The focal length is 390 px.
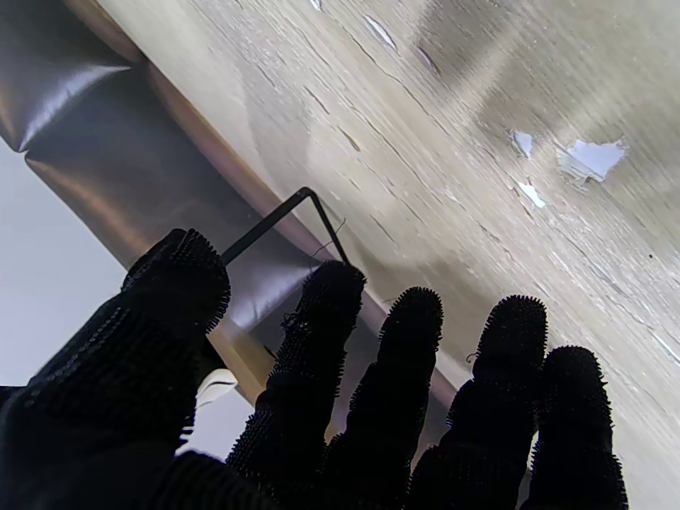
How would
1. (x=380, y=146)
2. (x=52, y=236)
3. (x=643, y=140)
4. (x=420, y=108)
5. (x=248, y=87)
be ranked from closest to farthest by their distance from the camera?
1. (x=643, y=140)
2. (x=420, y=108)
3. (x=380, y=146)
4. (x=248, y=87)
5. (x=52, y=236)

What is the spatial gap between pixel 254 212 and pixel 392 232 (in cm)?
30.2

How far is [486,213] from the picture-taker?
185mm

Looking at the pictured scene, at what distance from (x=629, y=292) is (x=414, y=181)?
11.5cm

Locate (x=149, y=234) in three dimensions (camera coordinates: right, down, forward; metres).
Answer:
(-0.261, -0.027, 0.534)

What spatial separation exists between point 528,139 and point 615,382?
14.9cm

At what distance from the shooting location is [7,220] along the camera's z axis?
20.51 inches

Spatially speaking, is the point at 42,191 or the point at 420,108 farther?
the point at 42,191

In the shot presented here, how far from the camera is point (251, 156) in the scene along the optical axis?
495mm

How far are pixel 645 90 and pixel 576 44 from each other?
2.0cm

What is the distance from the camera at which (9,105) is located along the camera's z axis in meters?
0.54

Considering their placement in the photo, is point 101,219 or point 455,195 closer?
point 455,195

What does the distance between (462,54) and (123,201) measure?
0.53 m

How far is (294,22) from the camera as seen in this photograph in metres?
0.20

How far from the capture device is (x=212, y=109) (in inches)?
18.92

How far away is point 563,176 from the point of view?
0.437ft

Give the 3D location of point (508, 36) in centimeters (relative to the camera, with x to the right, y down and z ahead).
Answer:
(4.9, -6.4, 11.5)

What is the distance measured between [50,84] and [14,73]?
4.9 cm

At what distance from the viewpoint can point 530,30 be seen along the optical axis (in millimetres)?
108

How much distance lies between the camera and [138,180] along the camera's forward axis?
0.55 meters

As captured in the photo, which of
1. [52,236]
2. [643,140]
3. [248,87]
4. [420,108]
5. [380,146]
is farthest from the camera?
[52,236]

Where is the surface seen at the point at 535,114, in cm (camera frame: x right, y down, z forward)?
(6.3, -4.5, 12.6)

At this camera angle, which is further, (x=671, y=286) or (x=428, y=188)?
(x=428, y=188)
